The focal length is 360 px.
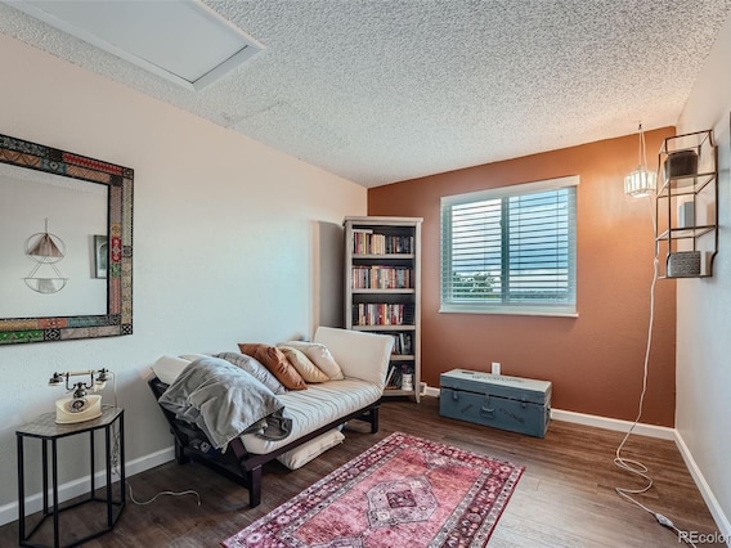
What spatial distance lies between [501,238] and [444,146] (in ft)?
3.62

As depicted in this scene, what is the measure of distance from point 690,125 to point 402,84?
6.22 feet

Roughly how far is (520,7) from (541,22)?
0.17m

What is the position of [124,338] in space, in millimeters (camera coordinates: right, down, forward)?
(-1505, 404, 2161)

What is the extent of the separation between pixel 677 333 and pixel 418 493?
2327 mm

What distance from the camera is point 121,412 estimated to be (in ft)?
5.92

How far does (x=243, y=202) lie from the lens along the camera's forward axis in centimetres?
294

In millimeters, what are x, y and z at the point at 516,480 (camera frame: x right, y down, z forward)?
(915, 1257, 2222)

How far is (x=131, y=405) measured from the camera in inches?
87.0

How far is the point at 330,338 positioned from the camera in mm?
3270

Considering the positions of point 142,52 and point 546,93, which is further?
point 546,93

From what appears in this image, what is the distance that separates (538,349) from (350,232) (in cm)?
212

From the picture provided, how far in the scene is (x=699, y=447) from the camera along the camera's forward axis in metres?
2.22

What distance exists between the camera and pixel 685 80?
223cm

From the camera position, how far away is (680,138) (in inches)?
96.2

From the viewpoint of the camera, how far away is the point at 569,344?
3.25 meters

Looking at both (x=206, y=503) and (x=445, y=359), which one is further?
(x=445, y=359)

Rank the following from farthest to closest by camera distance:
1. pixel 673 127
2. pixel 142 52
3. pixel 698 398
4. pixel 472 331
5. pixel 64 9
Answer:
pixel 472 331 → pixel 673 127 → pixel 698 398 → pixel 142 52 → pixel 64 9

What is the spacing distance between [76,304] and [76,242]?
0.35 meters

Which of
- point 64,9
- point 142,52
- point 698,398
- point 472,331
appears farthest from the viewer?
point 472,331

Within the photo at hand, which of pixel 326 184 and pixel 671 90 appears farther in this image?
pixel 326 184

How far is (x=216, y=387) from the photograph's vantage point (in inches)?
72.6

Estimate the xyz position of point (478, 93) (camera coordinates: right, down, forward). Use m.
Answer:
(0.72, -1.16, 2.34)
